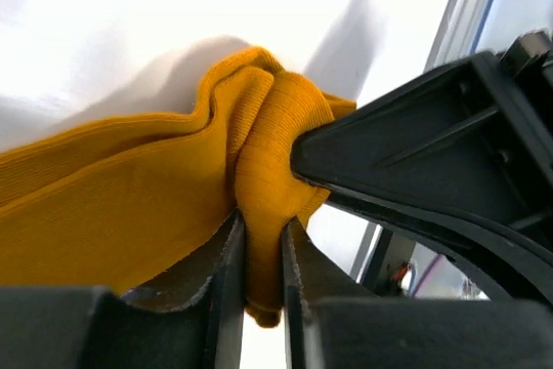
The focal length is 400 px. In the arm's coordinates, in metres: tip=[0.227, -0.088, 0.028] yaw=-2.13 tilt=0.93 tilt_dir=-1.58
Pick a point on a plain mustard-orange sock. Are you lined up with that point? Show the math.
Plain mustard-orange sock: at (104, 202)
Going straight down, the gripper lands at: (221, 196)
Gap right in the picture ≈ -0.051 m
Gap up in the picture ≈ 0.023 m
Picture right, in the arm's axes = (cos(yaw), sin(yaw)) = (cos(-2.13), sin(-2.13)) = (-0.531, -0.848)
Picture up, in the arm's axes = (-sin(yaw), cos(yaw)) = (0.848, -0.531)
Move = gap right * picture right + gap up * picture up = -0.051 * (-0.531, -0.848) + 0.023 * (0.848, -0.531) = (0.047, 0.031) m
Target = tip + move = (0.227, -0.088) + (0.047, 0.031) = (0.274, -0.057) m
Length of the move = sqrt(0.047^2 + 0.031^2) = 0.056 m
Lined up (within 0.02 m)? 0.056 >= 0.02, so no
